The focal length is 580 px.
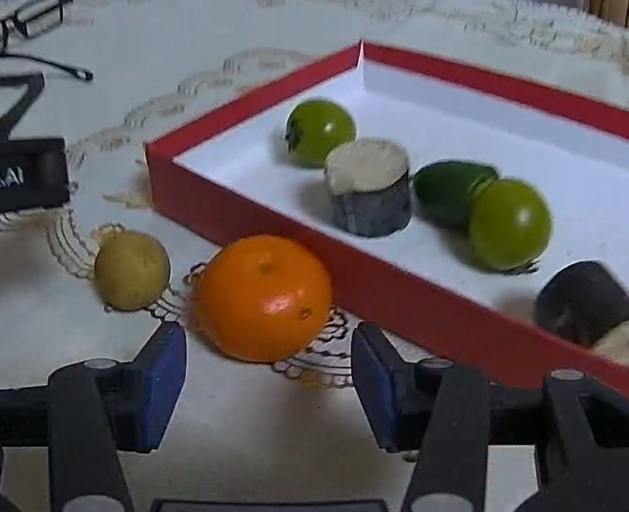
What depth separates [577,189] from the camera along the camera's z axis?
28.8 centimetres

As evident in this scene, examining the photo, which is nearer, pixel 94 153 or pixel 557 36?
pixel 94 153

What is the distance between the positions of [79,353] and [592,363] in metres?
0.170

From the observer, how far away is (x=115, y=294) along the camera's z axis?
0.210 metres

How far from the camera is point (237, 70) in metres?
0.412

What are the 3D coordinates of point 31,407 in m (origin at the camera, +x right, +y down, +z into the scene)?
(-0.044, 0.025, 0.084)

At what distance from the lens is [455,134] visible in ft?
1.090

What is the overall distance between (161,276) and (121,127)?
0.163 m

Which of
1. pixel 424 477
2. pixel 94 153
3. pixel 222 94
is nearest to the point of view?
pixel 424 477

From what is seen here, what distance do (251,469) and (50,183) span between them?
100 millimetres

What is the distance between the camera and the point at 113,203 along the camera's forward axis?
0.270m

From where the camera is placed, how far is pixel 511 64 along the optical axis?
0.437 metres

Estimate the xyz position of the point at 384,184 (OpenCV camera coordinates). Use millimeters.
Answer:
(28, -28, 233)

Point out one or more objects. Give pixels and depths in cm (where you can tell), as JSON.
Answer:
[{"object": "red box", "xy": [449, 312], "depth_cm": 18.6}, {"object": "small yellow-brown fruit", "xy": [131, 269], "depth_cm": 20.7}, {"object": "tablecloth", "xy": [195, 36], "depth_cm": 47.4}, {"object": "cut dark-skinned chunk", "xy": [370, 188], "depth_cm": 23.2}, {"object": "green tomato", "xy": [320, 132]}]

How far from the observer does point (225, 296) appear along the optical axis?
190 millimetres

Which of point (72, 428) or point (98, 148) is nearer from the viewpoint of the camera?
point (72, 428)

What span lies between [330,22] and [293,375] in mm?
391

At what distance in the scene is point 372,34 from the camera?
478mm
